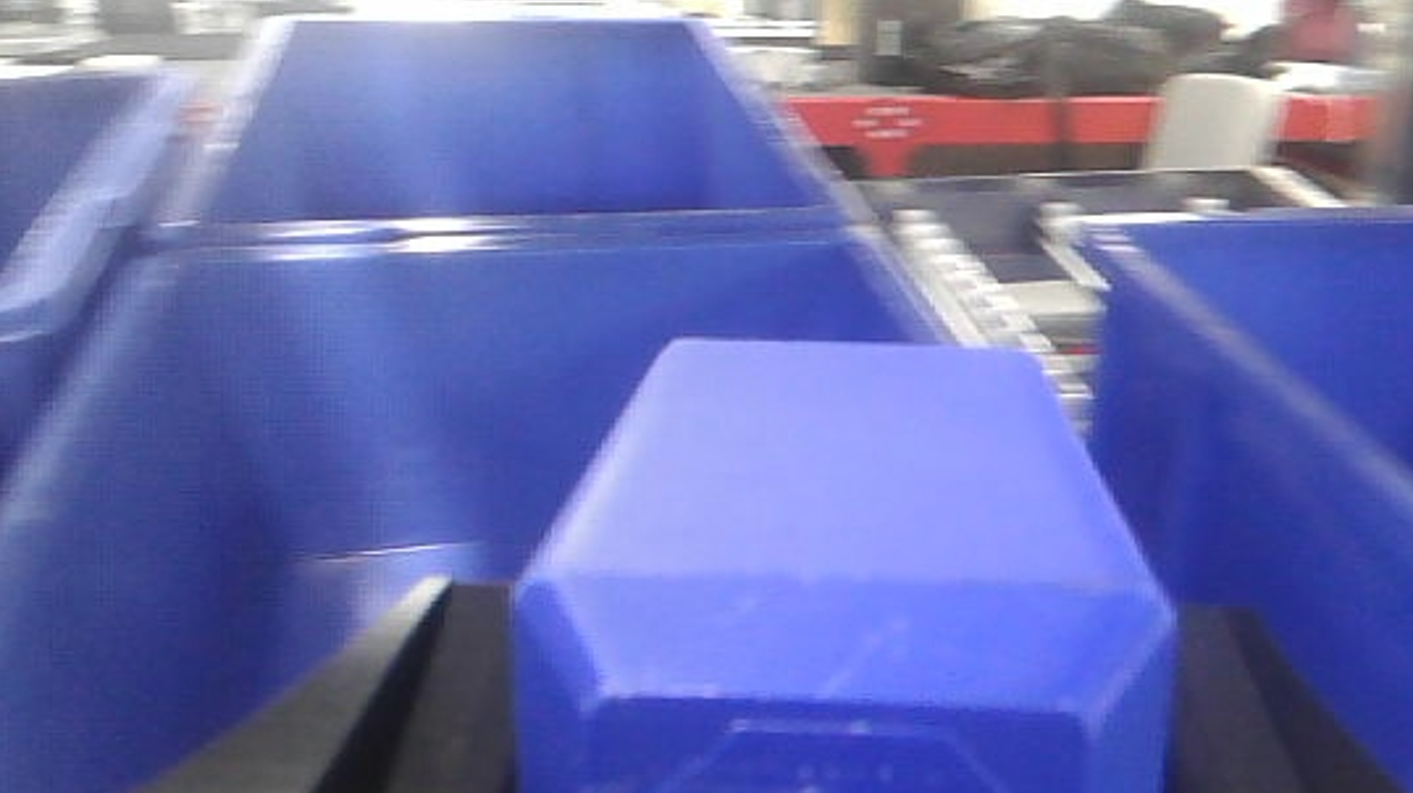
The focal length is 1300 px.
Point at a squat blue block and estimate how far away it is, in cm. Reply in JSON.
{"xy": [854, 487], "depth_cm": 9.9}
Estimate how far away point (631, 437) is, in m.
0.109
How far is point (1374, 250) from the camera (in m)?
0.748
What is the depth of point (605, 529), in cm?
9.2
